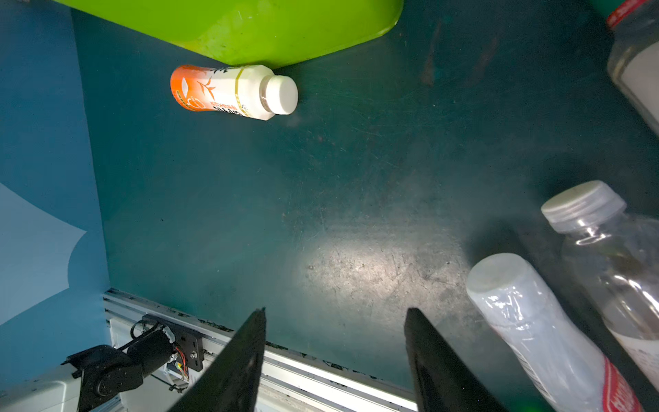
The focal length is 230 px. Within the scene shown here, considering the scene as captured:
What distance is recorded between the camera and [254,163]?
1.130ft

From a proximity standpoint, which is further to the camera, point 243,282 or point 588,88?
point 243,282

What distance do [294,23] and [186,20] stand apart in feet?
0.31

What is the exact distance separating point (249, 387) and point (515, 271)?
0.19 meters

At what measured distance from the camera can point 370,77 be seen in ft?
0.84

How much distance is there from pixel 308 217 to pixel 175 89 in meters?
0.25

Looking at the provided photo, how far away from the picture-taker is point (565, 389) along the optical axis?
16.4 cm

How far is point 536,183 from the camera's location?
20.0 centimetres

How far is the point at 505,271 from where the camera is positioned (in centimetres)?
18.0

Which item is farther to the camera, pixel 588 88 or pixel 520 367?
pixel 520 367

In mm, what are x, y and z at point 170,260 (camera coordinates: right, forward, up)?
(-329, 471, -134)

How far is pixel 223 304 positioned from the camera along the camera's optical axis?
1.340 feet

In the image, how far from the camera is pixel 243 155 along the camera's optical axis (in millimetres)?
352

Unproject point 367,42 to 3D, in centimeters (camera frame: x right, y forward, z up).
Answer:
(3.9, 25.4, 15.1)

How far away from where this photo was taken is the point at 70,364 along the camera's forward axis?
35.3cm

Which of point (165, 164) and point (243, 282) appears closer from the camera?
point (243, 282)

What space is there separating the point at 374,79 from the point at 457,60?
3.16 inches

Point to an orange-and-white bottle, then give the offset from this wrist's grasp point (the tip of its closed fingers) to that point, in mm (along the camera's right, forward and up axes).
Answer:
(228, 91), offset (-121, 181, 160)
